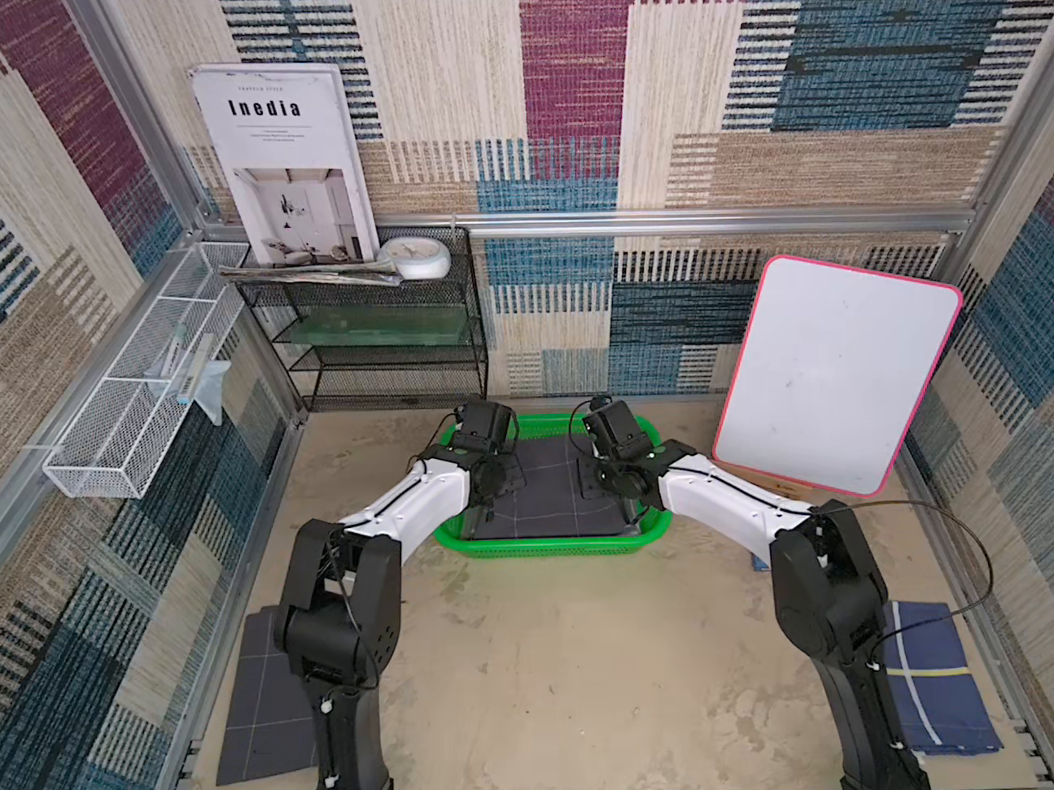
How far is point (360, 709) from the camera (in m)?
0.574
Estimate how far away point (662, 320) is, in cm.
113.2
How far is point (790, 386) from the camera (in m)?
0.973
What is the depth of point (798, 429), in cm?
97.2
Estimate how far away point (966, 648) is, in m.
0.906
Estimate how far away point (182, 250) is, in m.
0.898
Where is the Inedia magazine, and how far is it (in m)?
(306, 202), 0.846 m
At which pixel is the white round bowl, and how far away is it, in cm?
(415, 258), 91.0 cm
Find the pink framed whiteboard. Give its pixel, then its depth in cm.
(837, 359), 94.0 cm
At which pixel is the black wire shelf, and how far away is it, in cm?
(416, 344), 94.8 cm
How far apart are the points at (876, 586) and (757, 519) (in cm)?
12.6
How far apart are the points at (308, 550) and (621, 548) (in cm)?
53.7
